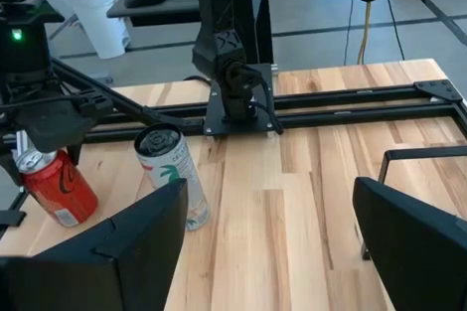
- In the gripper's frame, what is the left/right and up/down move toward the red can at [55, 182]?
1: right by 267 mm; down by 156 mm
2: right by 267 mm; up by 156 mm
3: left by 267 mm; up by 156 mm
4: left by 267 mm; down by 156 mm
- 4
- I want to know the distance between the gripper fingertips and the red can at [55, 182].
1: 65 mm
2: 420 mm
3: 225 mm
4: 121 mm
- 2
